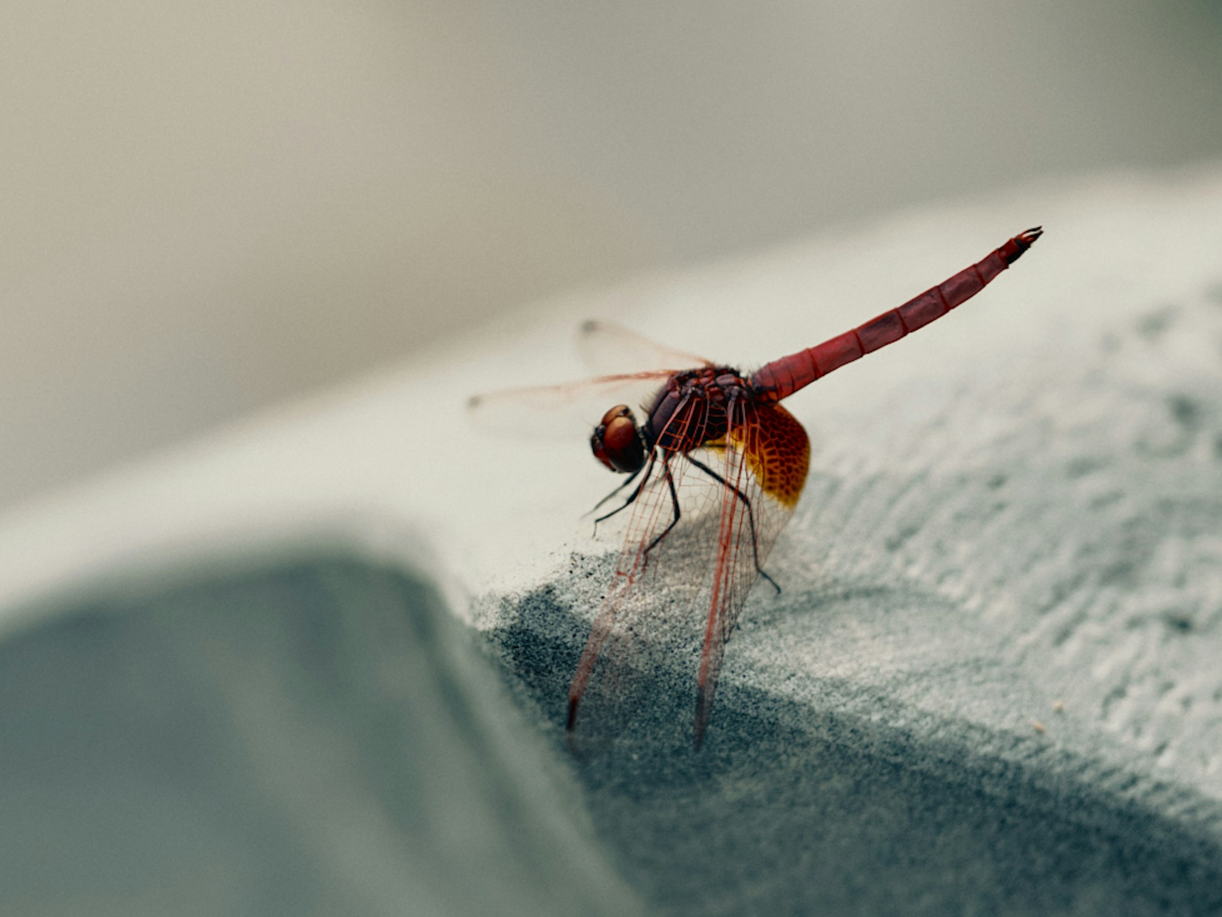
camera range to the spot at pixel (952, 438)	17.0 cm
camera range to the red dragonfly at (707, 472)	17.1 cm
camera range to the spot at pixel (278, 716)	21.4 cm
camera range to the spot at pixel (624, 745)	16.2 cm
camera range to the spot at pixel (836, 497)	16.9 cm
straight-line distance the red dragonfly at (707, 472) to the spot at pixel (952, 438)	1.7 cm
